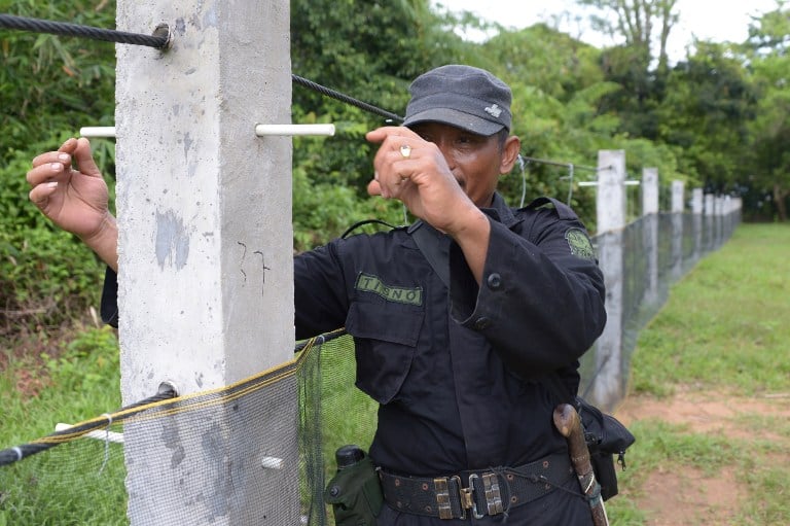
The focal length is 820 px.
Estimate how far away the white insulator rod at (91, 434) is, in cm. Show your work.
Edges: (55, 425), (124, 439)
Physical size ≈ 11.1 cm
Size in the image = √((124 − 55)² + (439 − 425)²) = 70 px
Distance = focal length × physical size ÷ size in the image = 820 × 11.1 ÷ 70 = 130.0 cm
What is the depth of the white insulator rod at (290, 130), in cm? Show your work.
Edges: (255, 130), (335, 130)
Physical size ≈ 14.1 cm
Size in the image = 335 − 255 = 80 px
Distance = focal length × physical size ÷ size in the image = 820 × 14.1 ÷ 80 = 144.5 cm
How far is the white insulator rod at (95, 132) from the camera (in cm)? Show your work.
Edges: (79, 132), (116, 132)
Physical size ≈ 7.2 cm
Size in the image = 116 − 79 = 37 px
Distance = focal length × physical size ÷ size in the image = 820 × 7.2 ÷ 37 = 159.6 cm
